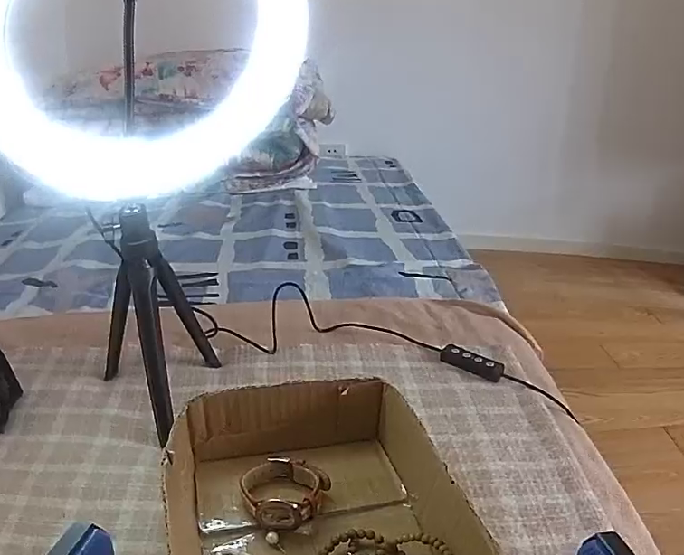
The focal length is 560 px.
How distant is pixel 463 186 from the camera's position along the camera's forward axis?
5.888 feet

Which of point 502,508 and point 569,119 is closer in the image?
point 502,508

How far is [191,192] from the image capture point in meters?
1.226

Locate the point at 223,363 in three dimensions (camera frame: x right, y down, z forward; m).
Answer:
(-0.124, 0.089, 0.567)

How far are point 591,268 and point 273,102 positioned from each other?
164.9 centimetres

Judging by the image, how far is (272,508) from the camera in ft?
1.137

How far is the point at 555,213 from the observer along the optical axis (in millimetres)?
1844

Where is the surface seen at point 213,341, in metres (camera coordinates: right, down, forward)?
(-0.144, 0.069, 0.607)

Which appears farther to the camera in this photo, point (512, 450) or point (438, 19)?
point (438, 19)

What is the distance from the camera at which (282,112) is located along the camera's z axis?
1.165 meters

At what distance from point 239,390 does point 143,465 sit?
0.109 m

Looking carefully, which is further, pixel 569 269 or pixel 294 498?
pixel 569 269

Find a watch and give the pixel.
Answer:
(282, 487)

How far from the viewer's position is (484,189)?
5.899 ft

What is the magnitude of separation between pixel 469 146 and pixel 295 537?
1.578 metres

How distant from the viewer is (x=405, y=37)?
158.8 centimetres

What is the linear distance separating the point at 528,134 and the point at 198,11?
1099 millimetres

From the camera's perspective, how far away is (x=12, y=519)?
0.346m
